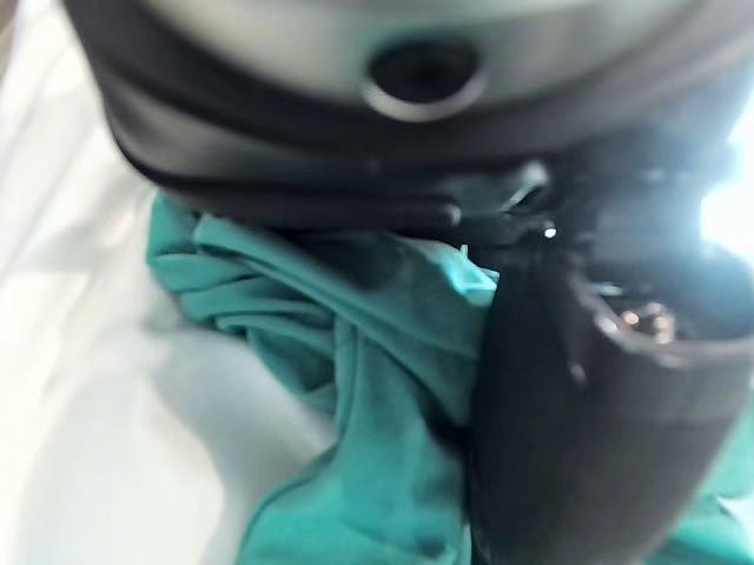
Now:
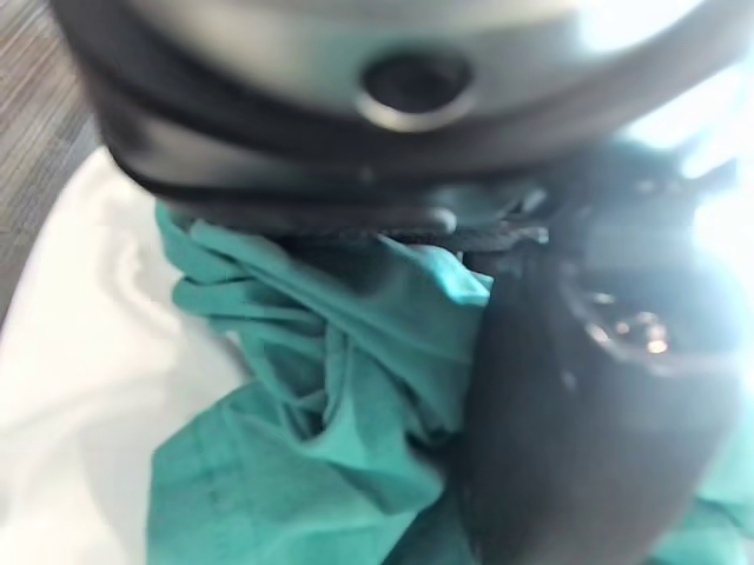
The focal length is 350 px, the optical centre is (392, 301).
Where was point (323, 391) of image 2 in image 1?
moved
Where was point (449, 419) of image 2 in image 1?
moved
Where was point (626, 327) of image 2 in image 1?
moved
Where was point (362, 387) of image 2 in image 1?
moved
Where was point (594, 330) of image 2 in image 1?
moved
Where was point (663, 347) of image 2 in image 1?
moved
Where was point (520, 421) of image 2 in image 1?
moved
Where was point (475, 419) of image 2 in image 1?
on the gripper
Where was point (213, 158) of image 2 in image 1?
moved
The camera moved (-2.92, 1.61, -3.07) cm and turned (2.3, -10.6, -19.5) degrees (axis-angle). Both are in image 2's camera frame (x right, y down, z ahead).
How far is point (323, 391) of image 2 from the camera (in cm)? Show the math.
Same point in image 1: it moved, so can't triangulate
Depth by eye ≈ 7.6 cm
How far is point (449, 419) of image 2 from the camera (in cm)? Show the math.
Same point in image 1: it moved, so can't triangulate
Depth by eye ≈ 7.0 cm
